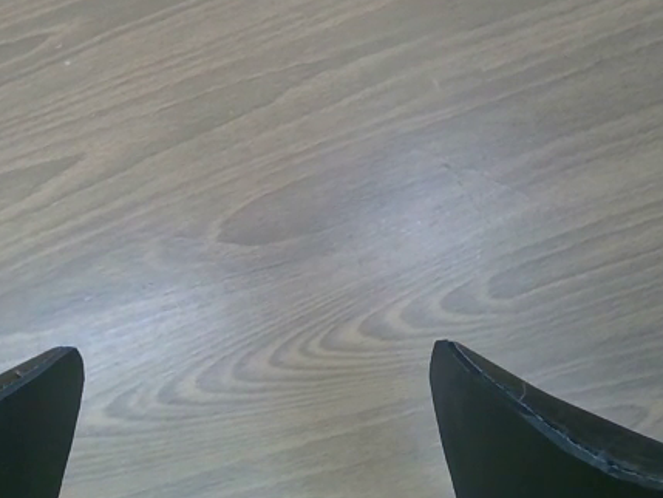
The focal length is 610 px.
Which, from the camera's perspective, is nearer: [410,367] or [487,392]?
[487,392]

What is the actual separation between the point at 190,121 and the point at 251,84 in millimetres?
37

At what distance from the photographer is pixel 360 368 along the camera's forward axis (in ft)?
0.98

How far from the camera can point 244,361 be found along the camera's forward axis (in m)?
0.30

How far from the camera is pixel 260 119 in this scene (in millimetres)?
318

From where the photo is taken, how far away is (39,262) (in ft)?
1.03

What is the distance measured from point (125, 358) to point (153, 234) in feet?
0.21

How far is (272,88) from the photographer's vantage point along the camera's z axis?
1.050 ft

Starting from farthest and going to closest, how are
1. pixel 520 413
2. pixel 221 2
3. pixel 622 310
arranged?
1. pixel 221 2
2. pixel 622 310
3. pixel 520 413

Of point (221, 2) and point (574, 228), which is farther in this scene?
point (221, 2)

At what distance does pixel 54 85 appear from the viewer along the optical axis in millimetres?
325

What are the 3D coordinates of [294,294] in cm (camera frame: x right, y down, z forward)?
(-1.9, 2.3, 30.6)

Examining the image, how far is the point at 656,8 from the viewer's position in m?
0.32

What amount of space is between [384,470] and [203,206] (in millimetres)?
160

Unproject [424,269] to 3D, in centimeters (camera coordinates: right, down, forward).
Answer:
(4.5, 1.1, 30.5)

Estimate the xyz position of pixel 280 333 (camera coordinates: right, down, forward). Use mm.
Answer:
(-26, 42, 304)

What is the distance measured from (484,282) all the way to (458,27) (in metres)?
0.13

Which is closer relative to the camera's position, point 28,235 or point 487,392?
point 487,392

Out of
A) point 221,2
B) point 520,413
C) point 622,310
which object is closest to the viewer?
point 520,413

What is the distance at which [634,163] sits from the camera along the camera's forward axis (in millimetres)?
307

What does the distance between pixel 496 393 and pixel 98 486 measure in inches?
10.14

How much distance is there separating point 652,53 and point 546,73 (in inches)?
1.98

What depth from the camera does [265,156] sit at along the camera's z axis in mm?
315
